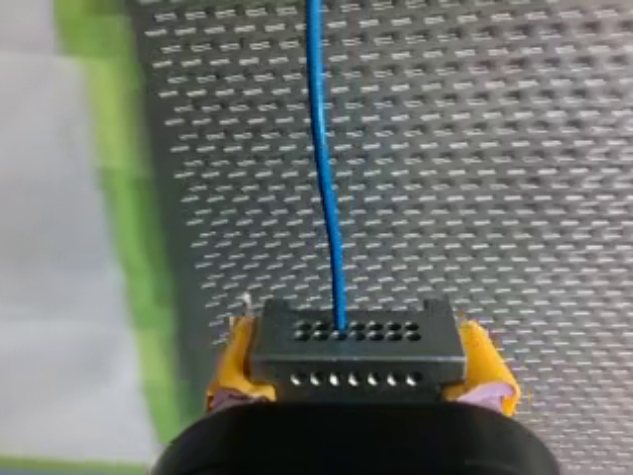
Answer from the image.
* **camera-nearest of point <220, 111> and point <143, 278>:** Point <220, 111>.
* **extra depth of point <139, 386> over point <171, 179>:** 12.7 cm.
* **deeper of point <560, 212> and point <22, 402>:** Point <22, 402>.
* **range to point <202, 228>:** 47.6 cm.
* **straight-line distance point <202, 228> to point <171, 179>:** 4.5 cm.
